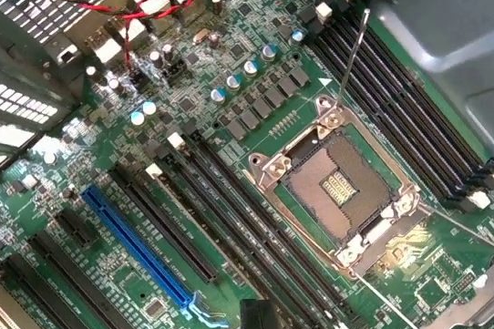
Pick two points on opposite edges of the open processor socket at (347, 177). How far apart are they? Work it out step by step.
Real size ≈ 7.8 cm
Endpoints: (293, 226), (382, 146)
Size in the image = √((382 − 293)² + (226 − 146)²) = 120 px
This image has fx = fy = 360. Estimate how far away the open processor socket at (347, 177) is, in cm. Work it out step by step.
Depth = focal length × real size ÷ size in the image = 360 × 7.8 ÷ 120 = 23.4 cm
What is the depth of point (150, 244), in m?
0.221
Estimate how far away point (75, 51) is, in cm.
19.2
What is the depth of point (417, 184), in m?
0.231
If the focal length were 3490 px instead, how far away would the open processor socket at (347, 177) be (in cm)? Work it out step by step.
Depth = focal length × real size ÷ size in the image = 3490 × 7.8 ÷ 120 = 226.8 cm
